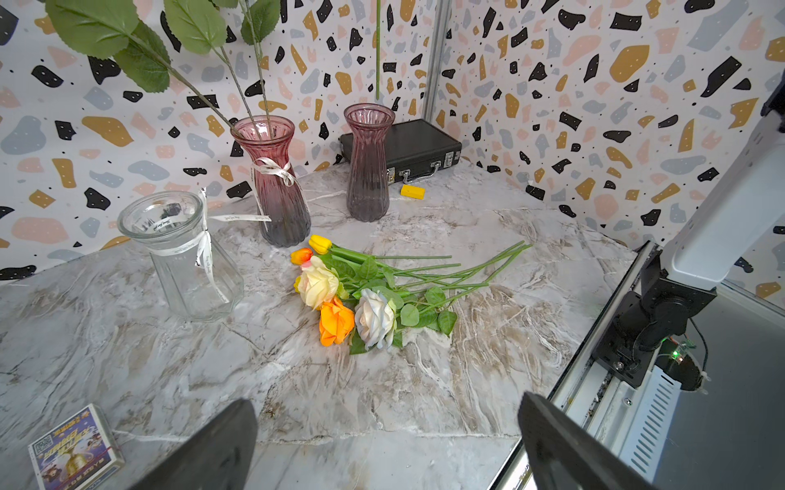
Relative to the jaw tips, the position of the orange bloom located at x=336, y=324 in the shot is higher.
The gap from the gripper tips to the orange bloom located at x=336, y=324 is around 33.8 cm.
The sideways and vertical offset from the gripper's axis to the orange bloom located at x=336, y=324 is 7.8 cm to the left and 19.0 cm down.
